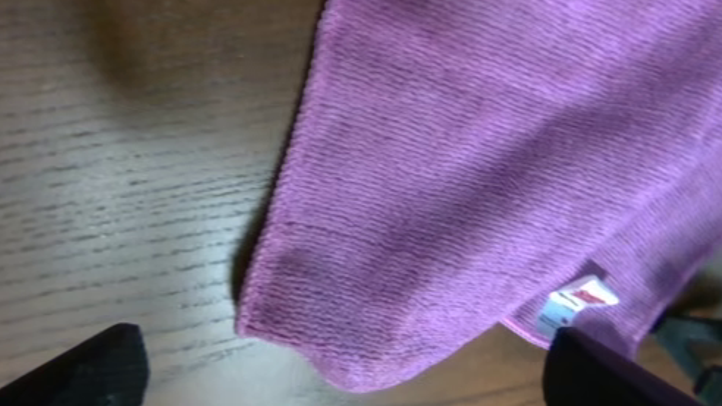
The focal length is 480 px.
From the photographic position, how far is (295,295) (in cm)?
17.7

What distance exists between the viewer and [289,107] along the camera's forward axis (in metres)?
0.146

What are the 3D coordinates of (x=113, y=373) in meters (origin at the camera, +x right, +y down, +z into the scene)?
(-0.043, 0.030, 0.083)

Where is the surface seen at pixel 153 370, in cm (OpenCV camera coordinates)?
(-7.6, 6.1, 17.4)

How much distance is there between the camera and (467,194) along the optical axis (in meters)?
0.181

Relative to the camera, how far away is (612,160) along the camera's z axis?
7.69 inches

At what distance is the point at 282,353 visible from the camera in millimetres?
189

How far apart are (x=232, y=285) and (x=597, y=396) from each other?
0.122 m

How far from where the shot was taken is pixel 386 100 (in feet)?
0.507

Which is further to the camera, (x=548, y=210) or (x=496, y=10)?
(x=548, y=210)

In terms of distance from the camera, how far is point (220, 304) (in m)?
0.170

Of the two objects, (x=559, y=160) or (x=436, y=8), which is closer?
(x=436, y=8)

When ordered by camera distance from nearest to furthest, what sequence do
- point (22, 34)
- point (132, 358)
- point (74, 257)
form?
point (132, 358) < point (22, 34) < point (74, 257)

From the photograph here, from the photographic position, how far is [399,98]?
0.512ft

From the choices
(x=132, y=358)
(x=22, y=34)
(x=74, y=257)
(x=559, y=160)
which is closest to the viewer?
(x=132, y=358)

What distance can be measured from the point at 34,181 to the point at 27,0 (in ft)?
0.163

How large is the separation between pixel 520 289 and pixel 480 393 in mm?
61

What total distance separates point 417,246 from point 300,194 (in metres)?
0.052

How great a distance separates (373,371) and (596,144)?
0.426 ft

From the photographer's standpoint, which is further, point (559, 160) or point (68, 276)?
point (559, 160)

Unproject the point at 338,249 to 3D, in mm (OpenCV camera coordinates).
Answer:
(-8, 17, 175)

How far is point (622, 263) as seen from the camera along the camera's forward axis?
22.6 centimetres
